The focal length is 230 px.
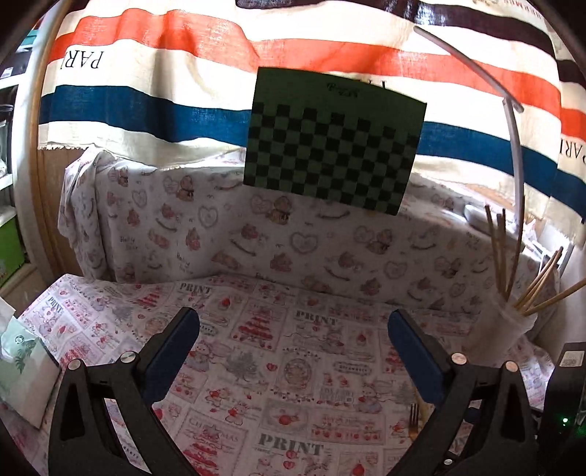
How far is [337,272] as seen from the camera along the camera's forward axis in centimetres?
30.0

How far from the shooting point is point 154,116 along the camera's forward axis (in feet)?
0.763

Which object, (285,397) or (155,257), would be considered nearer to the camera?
(285,397)

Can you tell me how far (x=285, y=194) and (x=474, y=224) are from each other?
0.298m

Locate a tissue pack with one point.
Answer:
(18, 370)

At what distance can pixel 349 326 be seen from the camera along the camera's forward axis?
0.269m

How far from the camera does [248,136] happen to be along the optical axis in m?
0.209

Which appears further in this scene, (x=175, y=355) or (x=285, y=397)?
(x=285, y=397)

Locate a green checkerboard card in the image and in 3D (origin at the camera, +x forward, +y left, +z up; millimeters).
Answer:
[330, 147], at (204, -38, 96)

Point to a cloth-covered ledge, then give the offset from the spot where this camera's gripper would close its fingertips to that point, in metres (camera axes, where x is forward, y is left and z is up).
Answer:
(293, 238), offset (0.152, -0.002, 0.043)

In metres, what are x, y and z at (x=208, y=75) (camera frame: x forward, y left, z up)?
(0.215, 0.107, 0.218)

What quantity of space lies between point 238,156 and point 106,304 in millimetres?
291

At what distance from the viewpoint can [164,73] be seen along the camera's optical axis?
20.2 centimetres

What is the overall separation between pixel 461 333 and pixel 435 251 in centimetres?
15.3

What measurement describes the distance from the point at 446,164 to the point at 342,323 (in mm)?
318

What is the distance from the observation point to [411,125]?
17.8 cm

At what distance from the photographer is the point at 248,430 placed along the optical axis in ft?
0.452

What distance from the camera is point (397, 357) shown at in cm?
22.7

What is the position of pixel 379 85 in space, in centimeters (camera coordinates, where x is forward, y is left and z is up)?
(28.4, -14.6, 26.5)

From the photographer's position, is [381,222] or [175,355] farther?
[381,222]
